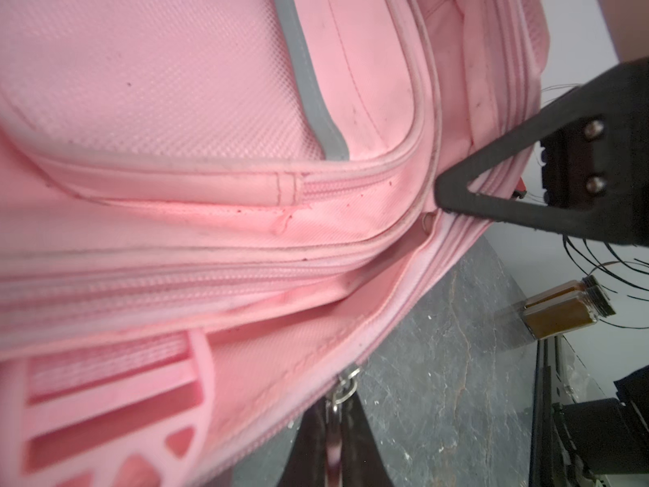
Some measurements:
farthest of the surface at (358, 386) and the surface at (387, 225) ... surface at (358, 386)
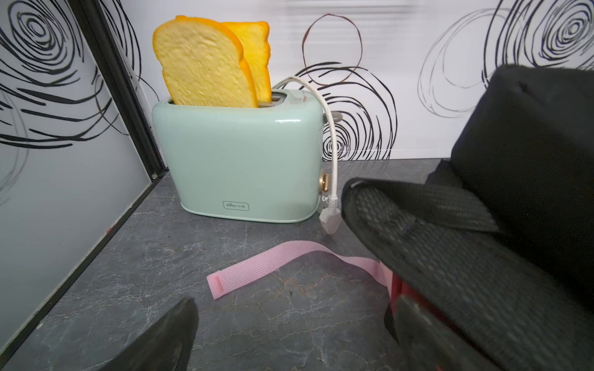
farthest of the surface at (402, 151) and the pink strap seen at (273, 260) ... surface at (402, 151)
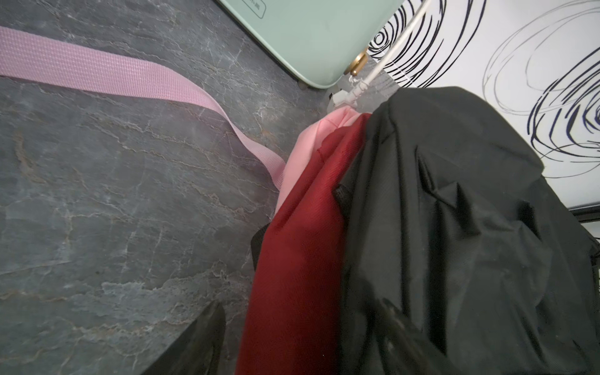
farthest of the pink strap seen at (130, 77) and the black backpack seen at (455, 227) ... pink strap
